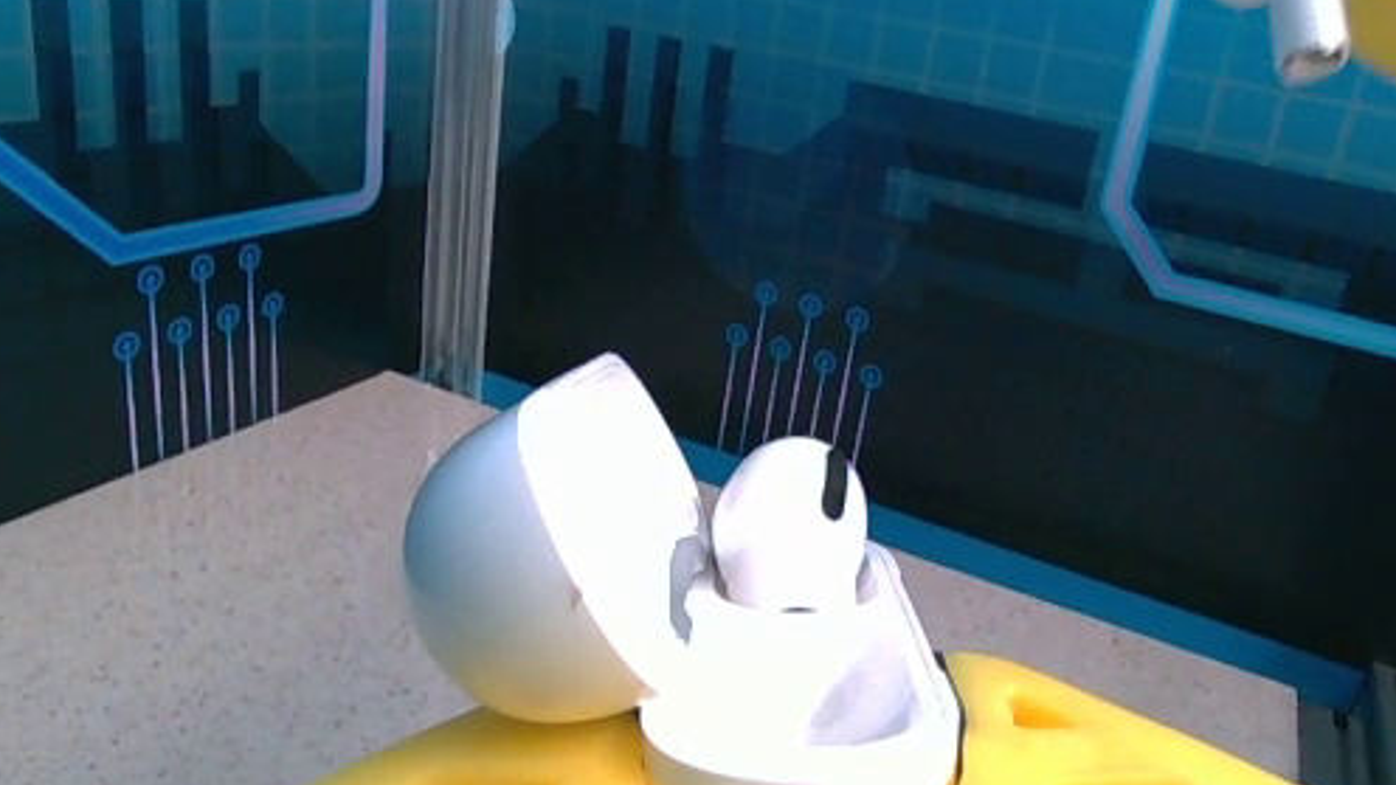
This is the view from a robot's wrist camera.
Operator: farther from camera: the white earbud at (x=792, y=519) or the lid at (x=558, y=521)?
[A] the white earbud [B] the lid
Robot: [A] the white earbud
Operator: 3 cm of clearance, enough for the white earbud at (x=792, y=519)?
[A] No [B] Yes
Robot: [B] Yes
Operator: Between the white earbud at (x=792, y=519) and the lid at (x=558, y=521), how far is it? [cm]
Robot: 2.8 cm
